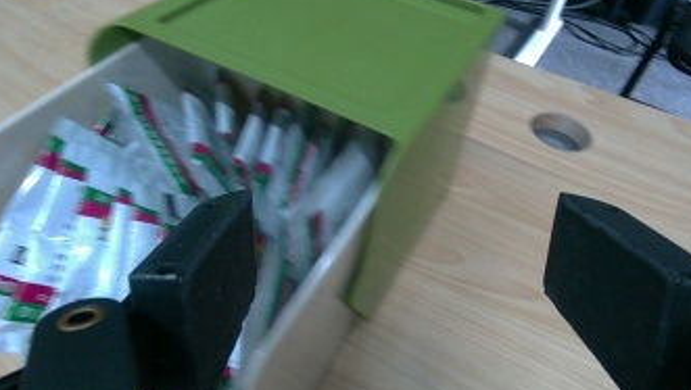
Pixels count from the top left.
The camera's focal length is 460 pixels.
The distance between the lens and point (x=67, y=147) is 18.4 centimeters.
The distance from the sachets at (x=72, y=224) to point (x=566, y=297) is 17.3 centimeters.
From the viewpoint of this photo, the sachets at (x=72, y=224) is 17.6 centimeters away.
